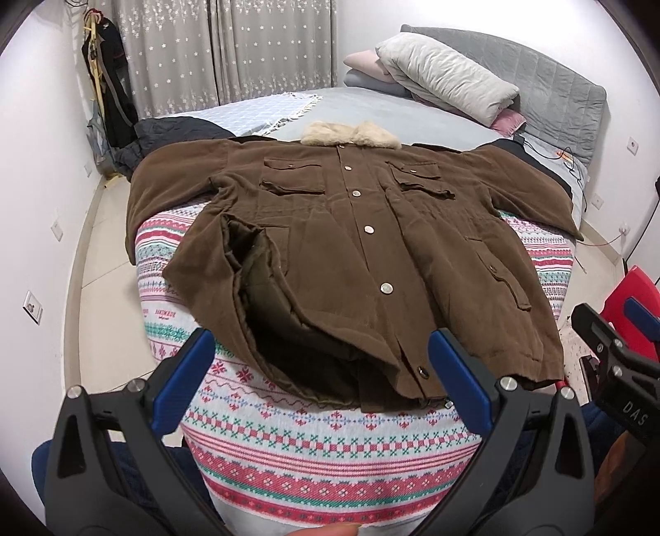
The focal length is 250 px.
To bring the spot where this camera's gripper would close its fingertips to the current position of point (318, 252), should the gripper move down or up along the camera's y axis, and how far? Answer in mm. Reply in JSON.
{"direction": "up", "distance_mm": 46}

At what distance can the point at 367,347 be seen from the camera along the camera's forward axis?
6.42 inches

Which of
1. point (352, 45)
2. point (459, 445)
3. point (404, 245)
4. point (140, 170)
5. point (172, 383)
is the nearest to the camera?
point (172, 383)

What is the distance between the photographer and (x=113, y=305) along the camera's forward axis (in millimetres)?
724

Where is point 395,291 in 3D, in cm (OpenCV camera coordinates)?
(8.0, 3.1, 26.6)

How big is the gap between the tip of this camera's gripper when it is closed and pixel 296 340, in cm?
5.5

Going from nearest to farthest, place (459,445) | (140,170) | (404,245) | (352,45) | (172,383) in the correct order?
(172,383), (459,445), (404,245), (140,170), (352,45)

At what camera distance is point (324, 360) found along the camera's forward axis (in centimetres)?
20.0

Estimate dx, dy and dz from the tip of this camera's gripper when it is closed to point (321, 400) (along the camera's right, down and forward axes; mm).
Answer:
(0, 72, 45)

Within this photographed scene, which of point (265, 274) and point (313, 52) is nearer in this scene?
point (265, 274)

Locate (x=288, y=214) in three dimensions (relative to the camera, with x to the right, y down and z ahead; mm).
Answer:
(-50, -71, 371)

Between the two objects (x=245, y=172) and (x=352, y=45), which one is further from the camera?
(x=352, y=45)

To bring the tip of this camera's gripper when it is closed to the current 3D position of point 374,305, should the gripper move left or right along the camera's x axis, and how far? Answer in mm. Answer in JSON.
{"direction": "right", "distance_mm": 50}

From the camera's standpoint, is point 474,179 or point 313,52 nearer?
point 474,179

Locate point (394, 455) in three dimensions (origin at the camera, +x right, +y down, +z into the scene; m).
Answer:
(0.056, 0.148, 0.146)

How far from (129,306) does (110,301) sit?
0.122 m

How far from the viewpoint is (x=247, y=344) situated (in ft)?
0.573

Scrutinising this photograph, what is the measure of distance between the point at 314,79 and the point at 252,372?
9.709 feet

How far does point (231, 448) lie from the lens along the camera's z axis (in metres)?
0.147

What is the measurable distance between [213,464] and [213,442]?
0.066 feet

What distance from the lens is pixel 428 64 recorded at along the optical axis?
1074 millimetres

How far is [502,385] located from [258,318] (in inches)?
6.66

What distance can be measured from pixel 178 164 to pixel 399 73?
1.489 m

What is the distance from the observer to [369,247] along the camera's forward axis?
1.045 feet

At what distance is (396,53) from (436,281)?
163.5 centimetres

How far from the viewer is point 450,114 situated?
3.764 feet

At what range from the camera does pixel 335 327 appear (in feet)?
0.557
